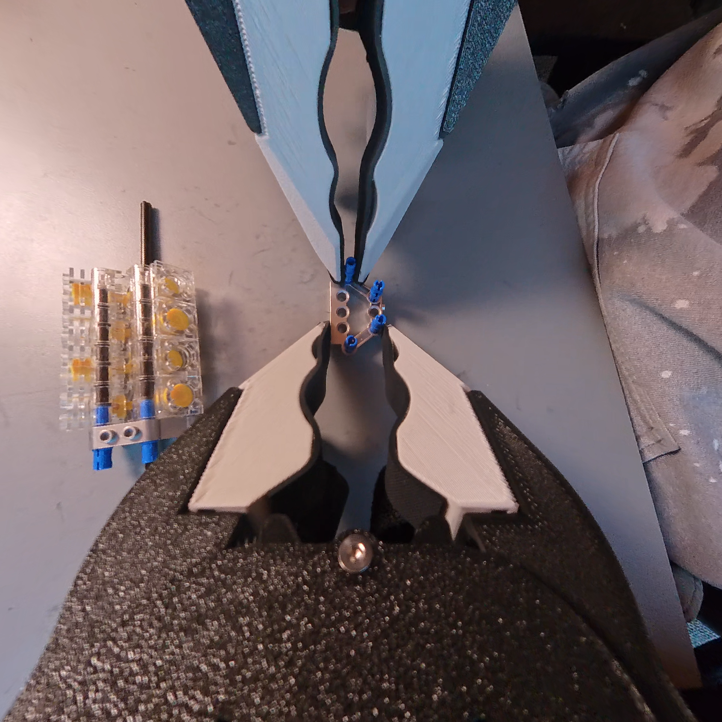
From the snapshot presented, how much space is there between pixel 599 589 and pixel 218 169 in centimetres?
21.3

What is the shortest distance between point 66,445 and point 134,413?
0.147 feet

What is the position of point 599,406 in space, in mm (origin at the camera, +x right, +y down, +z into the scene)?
(130, 25, 165)

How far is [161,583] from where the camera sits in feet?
0.169

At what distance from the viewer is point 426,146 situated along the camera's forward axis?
104 millimetres

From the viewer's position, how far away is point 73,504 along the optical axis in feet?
0.427

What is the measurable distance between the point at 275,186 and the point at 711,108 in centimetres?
22.3

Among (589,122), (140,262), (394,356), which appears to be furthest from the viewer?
(589,122)

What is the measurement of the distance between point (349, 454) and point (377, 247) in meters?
0.096

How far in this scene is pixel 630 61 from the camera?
21.5 cm

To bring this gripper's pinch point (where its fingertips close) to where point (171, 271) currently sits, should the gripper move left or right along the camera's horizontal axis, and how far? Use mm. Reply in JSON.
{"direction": "left", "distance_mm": 82}

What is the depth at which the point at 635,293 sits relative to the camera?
14.2 centimetres

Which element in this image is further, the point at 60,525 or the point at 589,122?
the point at 589,122

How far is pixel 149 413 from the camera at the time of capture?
118mm

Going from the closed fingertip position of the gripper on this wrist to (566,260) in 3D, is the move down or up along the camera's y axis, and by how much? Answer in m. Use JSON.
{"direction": "up", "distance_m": 0.044}

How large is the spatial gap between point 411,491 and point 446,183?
17.3 cm

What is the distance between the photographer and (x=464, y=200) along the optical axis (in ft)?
0.574

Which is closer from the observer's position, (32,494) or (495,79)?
(32,494)

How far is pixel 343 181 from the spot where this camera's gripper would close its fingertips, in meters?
0.087

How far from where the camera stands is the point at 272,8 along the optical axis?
78 millimetres

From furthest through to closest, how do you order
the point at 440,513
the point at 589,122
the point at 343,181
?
1. the point at 589,122
2. the point at 343,181
3. the point at 440,513

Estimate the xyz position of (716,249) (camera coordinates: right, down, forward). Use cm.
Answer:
(14.2, -4.5, 12.1)

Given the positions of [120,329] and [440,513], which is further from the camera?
[120,329]

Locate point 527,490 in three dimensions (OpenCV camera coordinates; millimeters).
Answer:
(37, 28, 67)

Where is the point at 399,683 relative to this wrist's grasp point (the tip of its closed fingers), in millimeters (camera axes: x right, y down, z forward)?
(5, 56, -113)

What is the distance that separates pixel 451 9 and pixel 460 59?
0.035 feet

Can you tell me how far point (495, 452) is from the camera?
75mm
